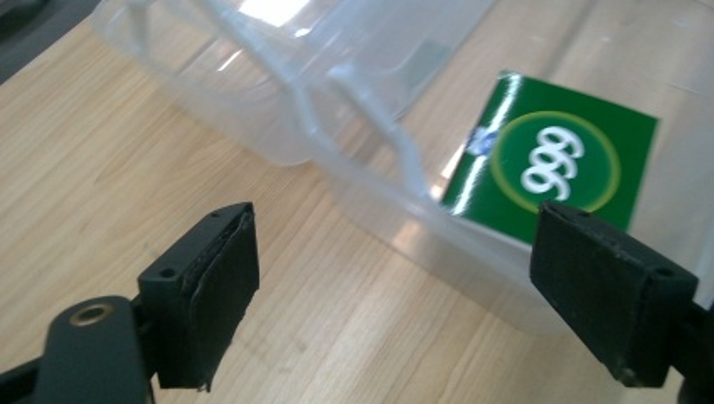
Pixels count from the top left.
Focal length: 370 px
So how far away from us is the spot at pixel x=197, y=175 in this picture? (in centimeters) 28.6 cm.
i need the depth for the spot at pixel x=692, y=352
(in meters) 0.062 m.
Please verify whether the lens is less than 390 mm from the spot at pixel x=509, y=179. Yes.
